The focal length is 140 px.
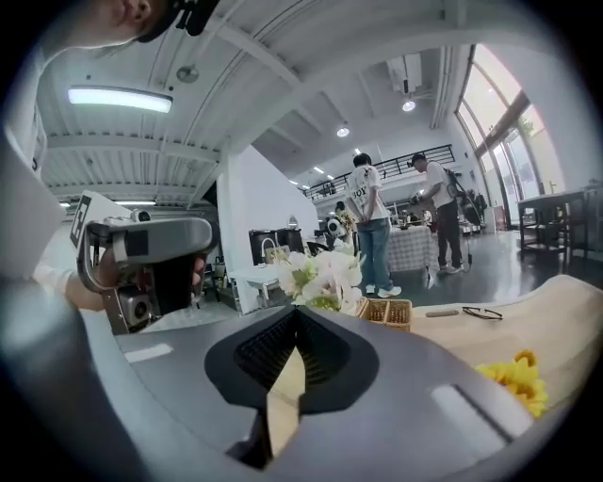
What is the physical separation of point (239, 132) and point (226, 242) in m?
1.90

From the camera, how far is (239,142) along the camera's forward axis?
1.83 metres

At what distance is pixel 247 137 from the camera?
5.780 ft

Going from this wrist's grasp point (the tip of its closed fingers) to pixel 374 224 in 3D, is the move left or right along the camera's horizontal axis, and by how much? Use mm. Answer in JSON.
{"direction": "right", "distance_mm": 785}

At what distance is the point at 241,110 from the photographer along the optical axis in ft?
4.81

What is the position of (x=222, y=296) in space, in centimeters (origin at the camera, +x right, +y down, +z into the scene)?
(-151.3, 117.8, 248.6)

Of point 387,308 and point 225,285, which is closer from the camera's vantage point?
point 387,308

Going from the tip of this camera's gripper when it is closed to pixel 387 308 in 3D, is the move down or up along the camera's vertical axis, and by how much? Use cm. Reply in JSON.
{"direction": "down", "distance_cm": 14.8}

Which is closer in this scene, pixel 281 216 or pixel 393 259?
pixel 393 259

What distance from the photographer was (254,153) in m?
3.35

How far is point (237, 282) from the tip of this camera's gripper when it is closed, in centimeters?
214.5

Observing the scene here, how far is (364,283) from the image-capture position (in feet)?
5.64

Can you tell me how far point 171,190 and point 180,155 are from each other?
1668 millimetres

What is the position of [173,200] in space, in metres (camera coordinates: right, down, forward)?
(-3.850, -1.090, 3.447)

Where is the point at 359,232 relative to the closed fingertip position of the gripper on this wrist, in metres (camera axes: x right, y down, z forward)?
(0.692, -0.093, 1.446)

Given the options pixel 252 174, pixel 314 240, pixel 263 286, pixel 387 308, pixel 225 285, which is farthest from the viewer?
pixel 314 240

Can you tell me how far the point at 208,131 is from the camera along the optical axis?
65.06 inches

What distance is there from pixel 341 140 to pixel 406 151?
2.85m

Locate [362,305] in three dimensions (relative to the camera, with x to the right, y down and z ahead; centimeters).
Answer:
(19.0, 21.0, 38.6)

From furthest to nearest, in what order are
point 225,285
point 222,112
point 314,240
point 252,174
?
point 314,240 > point 252,174 > point 225,285 > point 222,112

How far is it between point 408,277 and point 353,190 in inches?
55.65

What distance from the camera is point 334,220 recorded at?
109.15 inches

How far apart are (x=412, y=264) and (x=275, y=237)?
2334 millimetres

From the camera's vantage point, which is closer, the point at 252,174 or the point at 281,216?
the point at 252,174

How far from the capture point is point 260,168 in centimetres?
345.3

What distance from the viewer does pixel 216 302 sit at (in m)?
2.58

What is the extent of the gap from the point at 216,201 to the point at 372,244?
3.97 metres
